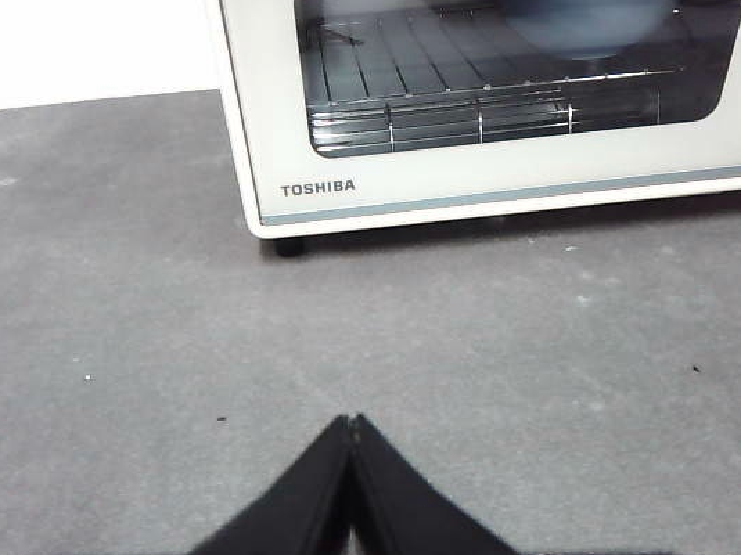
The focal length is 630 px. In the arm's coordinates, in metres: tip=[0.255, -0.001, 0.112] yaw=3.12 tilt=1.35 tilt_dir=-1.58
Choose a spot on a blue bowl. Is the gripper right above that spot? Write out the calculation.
Blue bowl: at (582, 11)
Spot straight below the gripper: below the picture
Gap right in the picture ~ 0.119 m
Gap up in the picture ~ 0.244 m
Picture right, in the arm's axes = (cos(yaw), sin(yaw)) = (cos(3.12), sin(3.12)) = (-1.000, 0.022)
Picture up, in the arm's axes = (-sin(yaw), cos(yaw)) = (-0.022, -1.000)
Move = gap right * picture right + gap up * picture up = 0.119 * (-1.000, 0.022) + 0.244 * (-0.022, -1.000) = (-0.124, -0.241) m
Goal = tip + move = (0.255, -0.001) + (-0.124, -0.241) = (0.131, -0.242) m
Length of the move = sqrt((-0.124)**2 + (-0.241)**2) = 0.271 m
Lined up (within 0.02 m)? 0.271 >= 0.02, so no
